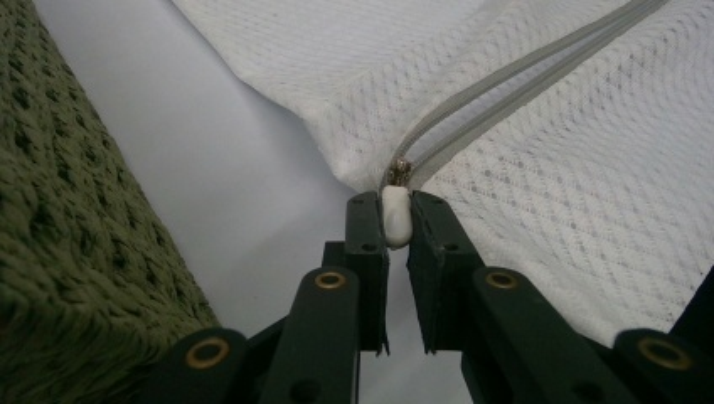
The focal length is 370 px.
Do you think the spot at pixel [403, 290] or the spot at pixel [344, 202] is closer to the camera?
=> the spot at pixel [403, 290]
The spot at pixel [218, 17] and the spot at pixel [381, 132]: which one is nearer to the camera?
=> the spot at pixel [381, 132]
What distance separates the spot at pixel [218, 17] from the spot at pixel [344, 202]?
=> 0.151 meters
